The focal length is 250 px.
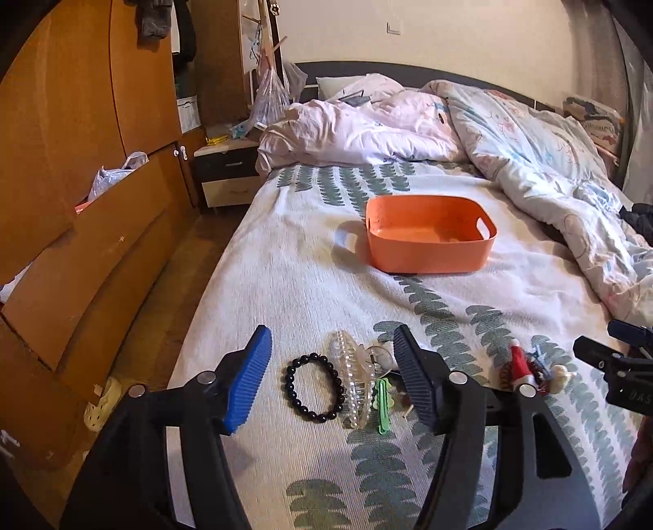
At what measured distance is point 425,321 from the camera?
0.295 m

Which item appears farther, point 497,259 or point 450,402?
point 497,259

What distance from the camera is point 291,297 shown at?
1.071 feet

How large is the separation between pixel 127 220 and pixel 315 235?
0.684 metres

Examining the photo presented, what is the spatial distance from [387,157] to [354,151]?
0.351 ft

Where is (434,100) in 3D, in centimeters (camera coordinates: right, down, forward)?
(44.8, -69.1, 82.4)

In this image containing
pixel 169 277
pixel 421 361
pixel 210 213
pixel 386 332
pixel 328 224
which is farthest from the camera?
pixel 210 213

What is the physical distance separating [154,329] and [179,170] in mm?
892

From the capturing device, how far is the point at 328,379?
0.774 feet

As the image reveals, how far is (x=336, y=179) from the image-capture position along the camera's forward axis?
2.135 ft

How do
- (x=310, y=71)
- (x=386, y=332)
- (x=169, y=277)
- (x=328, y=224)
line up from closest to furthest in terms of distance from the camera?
(x=386, y=332), (x=328, y=224), (x=169, y=277), (x=310, y=71)

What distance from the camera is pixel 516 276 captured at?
330 mm

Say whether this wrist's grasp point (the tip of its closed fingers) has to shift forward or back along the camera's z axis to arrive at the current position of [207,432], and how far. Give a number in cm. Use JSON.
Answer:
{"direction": "back", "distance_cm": 7.9}

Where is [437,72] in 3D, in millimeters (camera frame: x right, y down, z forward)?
(678, -1189, 1104)

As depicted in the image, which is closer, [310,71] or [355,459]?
[355,459]

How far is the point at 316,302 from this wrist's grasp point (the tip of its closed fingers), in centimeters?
18.8

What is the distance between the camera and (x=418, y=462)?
0.546ft

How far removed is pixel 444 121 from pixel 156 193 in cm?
115.7

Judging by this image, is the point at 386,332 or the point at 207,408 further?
the point at 386,332

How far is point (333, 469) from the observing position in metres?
0.166

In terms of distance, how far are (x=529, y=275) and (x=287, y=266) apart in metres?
0.405

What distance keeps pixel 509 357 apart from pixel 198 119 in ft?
6.153

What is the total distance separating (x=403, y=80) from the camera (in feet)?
3.790

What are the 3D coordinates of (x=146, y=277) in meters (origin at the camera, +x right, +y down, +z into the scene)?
(-0.709, 0.048, 0.805)

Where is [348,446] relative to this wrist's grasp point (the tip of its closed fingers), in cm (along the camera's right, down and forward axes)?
(1.9, 12.9, 5.4)

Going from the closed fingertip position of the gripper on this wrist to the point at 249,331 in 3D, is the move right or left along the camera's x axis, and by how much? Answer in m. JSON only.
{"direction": "left", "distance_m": 0.094}

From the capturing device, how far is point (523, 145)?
73.7cm
